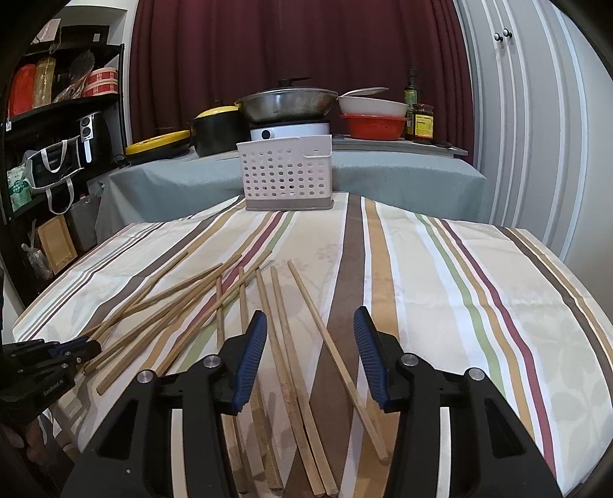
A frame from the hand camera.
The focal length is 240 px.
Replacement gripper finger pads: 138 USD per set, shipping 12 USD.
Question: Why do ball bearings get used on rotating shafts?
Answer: They cut friction by letting the parts roll instead of slide against each other.

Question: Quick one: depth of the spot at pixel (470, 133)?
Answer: 26.3 inches

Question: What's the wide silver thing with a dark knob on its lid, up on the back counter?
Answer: It's a large metal cooking pan with a lid.

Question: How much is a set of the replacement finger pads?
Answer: 138 USD

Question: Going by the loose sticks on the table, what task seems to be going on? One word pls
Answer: Sorting

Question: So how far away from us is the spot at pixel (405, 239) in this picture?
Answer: 13.0 inches

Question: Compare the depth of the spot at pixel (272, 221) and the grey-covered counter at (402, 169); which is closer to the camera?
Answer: the spot at pixel (272, 221)

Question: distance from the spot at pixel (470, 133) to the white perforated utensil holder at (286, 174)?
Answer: 31.5 inches

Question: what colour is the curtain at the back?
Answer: Dark red / maroon

